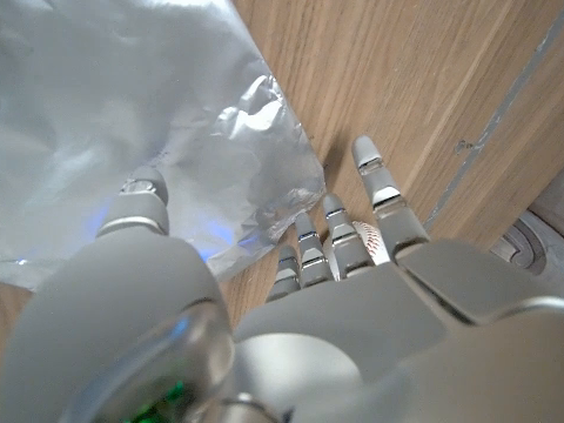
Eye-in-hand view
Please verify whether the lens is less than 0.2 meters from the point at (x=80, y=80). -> Yep
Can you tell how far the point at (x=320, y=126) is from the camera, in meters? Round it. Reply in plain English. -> The range from the camera to the point at (x=320, y=126) is 0.18 meters.
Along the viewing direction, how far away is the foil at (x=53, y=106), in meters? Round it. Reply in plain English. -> The camera is separated from the foil at (x=53, y=106) by 0.11 meters.
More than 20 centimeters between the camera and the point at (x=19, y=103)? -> Nope
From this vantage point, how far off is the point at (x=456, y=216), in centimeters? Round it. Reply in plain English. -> The point at (x=456, y=216) lies at roughly 35 centimeters from the camera.
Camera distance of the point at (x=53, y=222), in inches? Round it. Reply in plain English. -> The point at (x=53, y=222) is at a depth of 6 inches.
